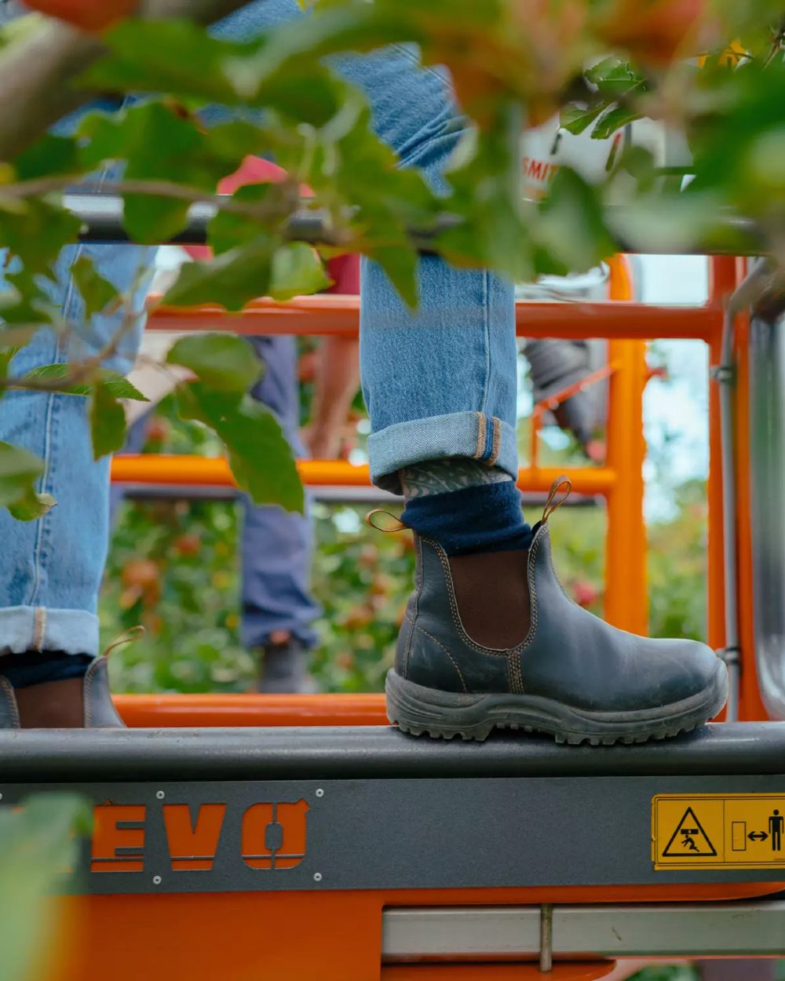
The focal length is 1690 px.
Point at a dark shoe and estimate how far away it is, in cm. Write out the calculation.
Position in the image: (537, 658)
Edge pixels: (401, 628), (722, 702)
Size in pixels = √((722 - 401)² + (702 - 628)²) = 329 px
Real size ≈ 29.8 cm
Distance from the camera = focal length × real size / size in pixels = 1690 × 29.8 / 329 = 153.1 cm
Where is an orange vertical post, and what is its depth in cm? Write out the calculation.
Position in the image: (746, 530)
Edge pixels: (738, 259), (750, 718)
Size in pixels = √((750 - 738)² + (718 - 259)²) = 459 px
Real size ≈ 52.2 cm
Distance from the camera = focal length × real size / size in pixels = 1690 × 52.2 / 459 = 192.2 cm
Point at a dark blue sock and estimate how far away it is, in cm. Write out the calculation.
Position in the image: (471, 519)
Edge pixels: (400, 516), (528, 525)
Size in pixels = √((528 - 400)² + (525 - 516)²) = 128 px
Real size ≈ 11.5 cm
Distance from the camera = focal length × real size / size in pixels = 1690 × 11.5 / 128 = 151.8 cm
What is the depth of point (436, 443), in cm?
147.4
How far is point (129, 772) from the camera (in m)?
1.49
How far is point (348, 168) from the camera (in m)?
0.92
